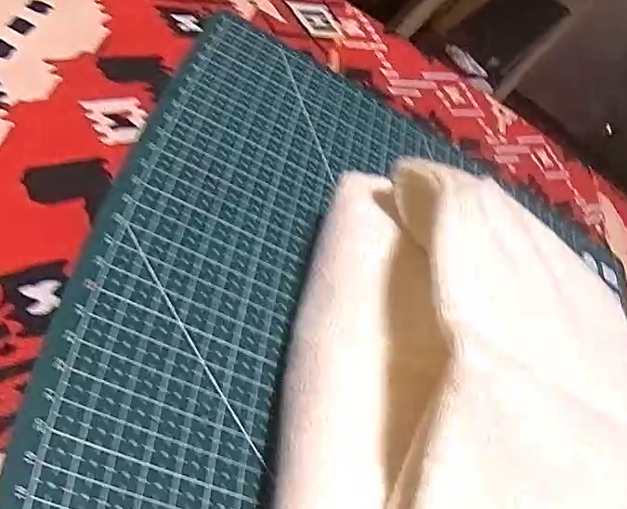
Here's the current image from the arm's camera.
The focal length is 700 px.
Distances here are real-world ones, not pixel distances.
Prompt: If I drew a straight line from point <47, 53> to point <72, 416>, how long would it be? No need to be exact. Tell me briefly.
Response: Point <47, 53> and point <72, 416> are 161 mm apart.

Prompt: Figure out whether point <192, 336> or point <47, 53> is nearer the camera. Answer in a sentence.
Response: From the camera's viewpoint, the closer of point <47, 53> and point <192, 336> is point <192, 336>.

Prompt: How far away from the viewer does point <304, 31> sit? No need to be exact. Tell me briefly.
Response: The camera sees point <304, 31> at a depth of 394 mm.

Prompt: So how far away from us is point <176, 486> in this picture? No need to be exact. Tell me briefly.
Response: The z-distance from the camera to point <176, 486> is 193 mm.

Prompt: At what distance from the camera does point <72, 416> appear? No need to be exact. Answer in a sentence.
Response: The estimated depth of point <72, 416> from the camera is 189 mm.

